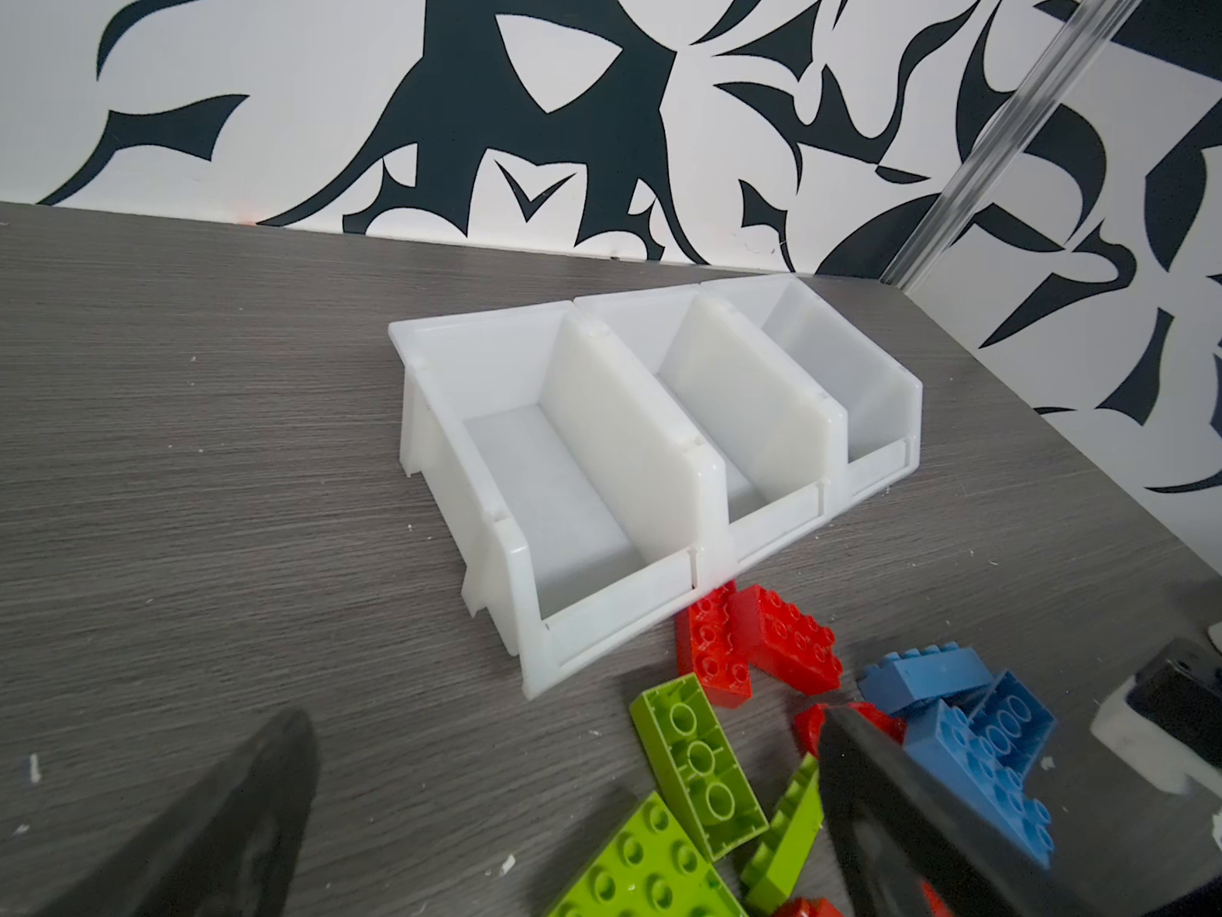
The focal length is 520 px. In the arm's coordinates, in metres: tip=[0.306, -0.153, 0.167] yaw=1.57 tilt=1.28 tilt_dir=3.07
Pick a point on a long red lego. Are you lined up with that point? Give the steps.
Long red lego: at (782, 637)
Going straight down, the gripper lands at: (449, 896)
Offset right in the picture ≈ 0.157 m
Offset up in the picture ≈ 0.101 m
Picture right, in the arm's axes = (cos(yaw), sin(yaw)) = (cos(1.57), sin(1.57)) = (0.001, 1.000)
Picture up, in the arm's axes = (-sin(yaw), cos(yaw)) = (-1.000, 0.001)
Move = offset right * picture right + offset up * picture up = 0.157 * (0.001, 1.000) + 0.101 * (-1.000, 0.001) = (-0.101, 0.157) m
New position = tip + move = (0.306, -0.153) + (-0.101, 0.157) = (0.205, 0.004) m
Length of the move = sqrt((-0.101)^2 + 0.157^2) = 0.187 m
Lined up (within 0.02 m)? 0.187 >= 0.02, so no
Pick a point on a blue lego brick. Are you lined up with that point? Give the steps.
Blue lego brick: at (957, 757)
Going straight down, the gripper lands at: (449, 896)
Offset right in the picture ≈ 0.240 m
Offset up in the picture ≈ 0.052 m
Picture right, in the arm's axes = (cos(yaw), sin(yaw)) = (cos(1.57), sin(1.57)) = (0.001, 1.000)
Picture up, in the arm's axes = (-sin(yaw), cos(yaw)) = (-1.000, 0.001)
Move = offset right * picture right + offset up * picture up = 0.240 * (0.001, 1.000) + 0.052 * (-1.000, 0.001) = (-0.052, 0.240) m
New position = tip + move = (0.306, -0.153) + (-0.052, 0.240) = (0.254, 0.087) m
Length of the move = sqrt((-0.052)^2 + 0.240^2) = 0.246 m
Lined up (within 0.02 m)? 0.246 >= 0.02, so no
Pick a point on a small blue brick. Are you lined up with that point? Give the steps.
Small blue brick: at (1009, 715)
Going straight down, the gripper lands at: (449, 896)
Offset right in the picture ≈ 0.291 m
Offset up in the picture ≈ 0.076 m
Picture right, in the arm's axes = (cos(yaw), sin(yaw)) = (cos(1.57), sin(1.57)) = (0.001, 1.000)
Picture up, in the arm's axes = (-sin(yaw), cos(yaw)) = (-1.000, 0.001)
Move = offset right * picture right + offset up * picture up = 0.291 * (0.001, 1.000) + 0.076 * (-1.000, 0.001) = (-0.076, 0.291) m
New position = tip + move = (0.306, -0.153) + (-0.076, 0.291) = (0.230, 0.138) m
Length of the move = sqrt((-0.076)^2 + 0.291^2) = 0.301 m
Lined up (within 0.02 m)? 0.301 >= 0.02, so no
